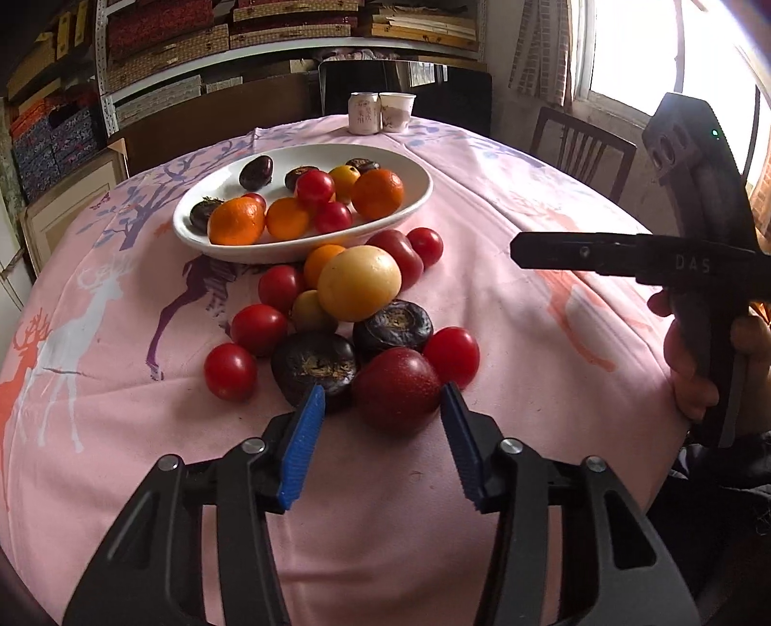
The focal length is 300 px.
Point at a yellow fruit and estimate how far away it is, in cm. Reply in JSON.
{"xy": [360, 281], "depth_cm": 13.7}
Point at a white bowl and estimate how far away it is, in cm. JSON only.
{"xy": [220, 185], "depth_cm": 28.3}
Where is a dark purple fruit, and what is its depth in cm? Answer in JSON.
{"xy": [258, 172], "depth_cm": 28.3}
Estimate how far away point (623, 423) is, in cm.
11.5
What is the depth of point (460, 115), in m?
1.26
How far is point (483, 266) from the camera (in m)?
0.22
